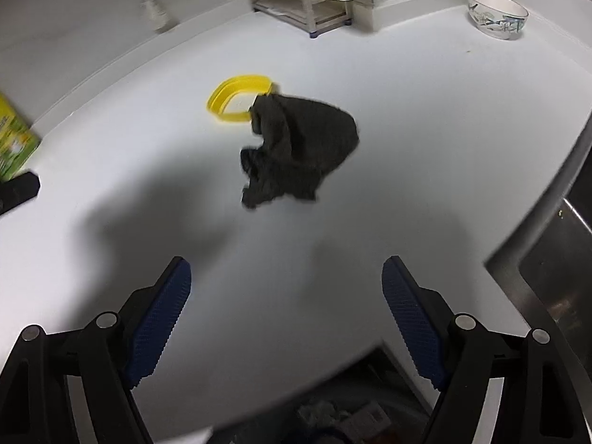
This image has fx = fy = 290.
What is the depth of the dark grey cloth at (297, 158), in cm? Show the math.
Real size ~ 8.4 cm
Edge pixels: (292, 195), (307, 99)
Size in the image = sqrt((307 - 292)**2 + (195 - 99)**2) = 97 px
Depth = focal length * real size / size in the image = 290 * 8.4 / 97 = 25.1 cm
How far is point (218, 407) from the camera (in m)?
0.159
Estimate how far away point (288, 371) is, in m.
0.169
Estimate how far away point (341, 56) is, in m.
0.355
